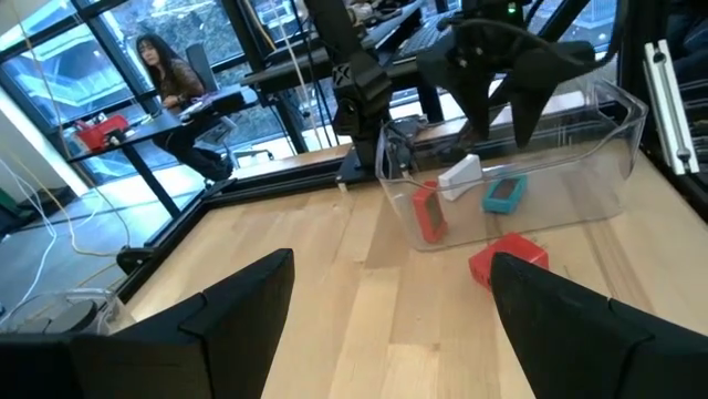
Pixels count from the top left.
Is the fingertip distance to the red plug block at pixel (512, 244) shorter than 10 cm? No
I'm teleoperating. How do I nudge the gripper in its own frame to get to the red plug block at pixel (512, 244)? Right: 13.9 cm, down: 9.9 cm, forward: 21.3 cm
